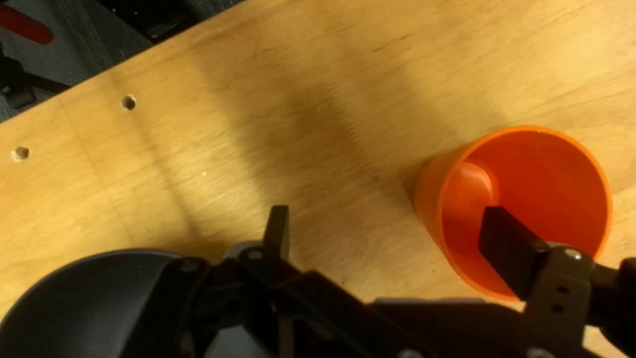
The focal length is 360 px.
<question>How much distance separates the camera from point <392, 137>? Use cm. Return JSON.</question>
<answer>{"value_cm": 24.2}</answer>
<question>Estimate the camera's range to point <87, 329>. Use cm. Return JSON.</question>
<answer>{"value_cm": 23.1}</answer>
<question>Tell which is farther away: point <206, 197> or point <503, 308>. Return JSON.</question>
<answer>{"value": "point <206, 197>"}</answer>
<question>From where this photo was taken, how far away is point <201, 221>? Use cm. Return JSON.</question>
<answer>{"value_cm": 24.7}</answer>
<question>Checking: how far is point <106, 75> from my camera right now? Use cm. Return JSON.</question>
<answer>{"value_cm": 24.1}</answer>
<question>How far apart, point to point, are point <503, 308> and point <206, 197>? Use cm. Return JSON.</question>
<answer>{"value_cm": 19.7}</answer>
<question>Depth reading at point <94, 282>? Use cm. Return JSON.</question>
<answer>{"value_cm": 21.0}</answer>
